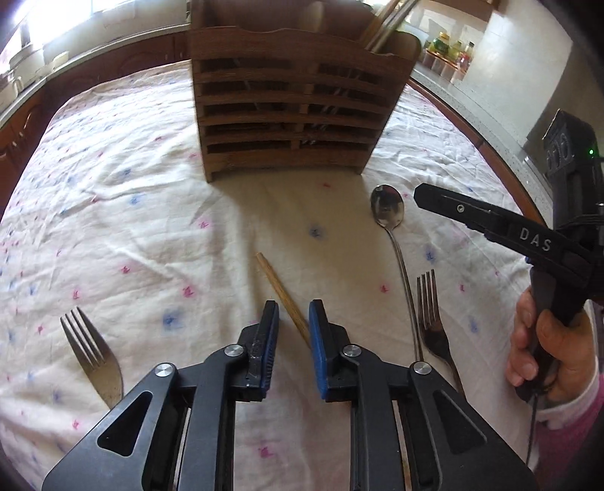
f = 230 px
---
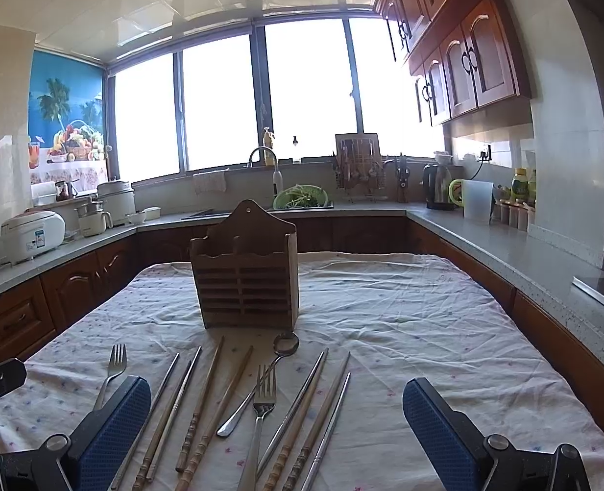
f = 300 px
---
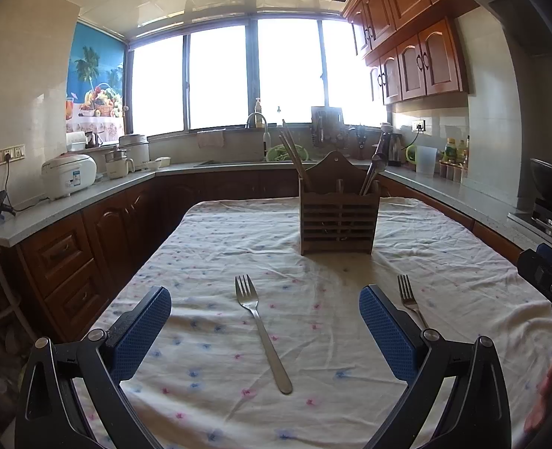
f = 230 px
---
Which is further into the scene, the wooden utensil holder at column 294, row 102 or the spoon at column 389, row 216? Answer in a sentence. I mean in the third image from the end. The spoon, it's more distant.
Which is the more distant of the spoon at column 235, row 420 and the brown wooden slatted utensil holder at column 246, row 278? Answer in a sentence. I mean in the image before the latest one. My answer is the brown wooden slatted utensil holder.
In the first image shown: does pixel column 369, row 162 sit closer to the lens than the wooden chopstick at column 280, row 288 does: No
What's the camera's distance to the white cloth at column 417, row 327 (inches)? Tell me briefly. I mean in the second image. Roughly 16 inches.
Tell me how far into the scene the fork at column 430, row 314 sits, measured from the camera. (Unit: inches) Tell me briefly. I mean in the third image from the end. Close to 6 inches.
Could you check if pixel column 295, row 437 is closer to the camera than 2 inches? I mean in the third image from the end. No
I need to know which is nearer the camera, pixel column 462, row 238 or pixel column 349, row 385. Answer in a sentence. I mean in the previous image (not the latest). The nearer one is pixel column 349, row 385.
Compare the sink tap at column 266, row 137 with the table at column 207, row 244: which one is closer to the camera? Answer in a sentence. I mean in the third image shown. The nearer one is the table.
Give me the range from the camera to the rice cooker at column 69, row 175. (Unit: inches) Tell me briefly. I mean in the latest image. About 32 inches.
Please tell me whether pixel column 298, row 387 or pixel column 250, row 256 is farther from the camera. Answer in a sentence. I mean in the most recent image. Pixel column 250, row 256, it's more distant.
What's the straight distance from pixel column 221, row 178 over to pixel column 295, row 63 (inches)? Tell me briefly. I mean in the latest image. Around 54 inches, point to point.
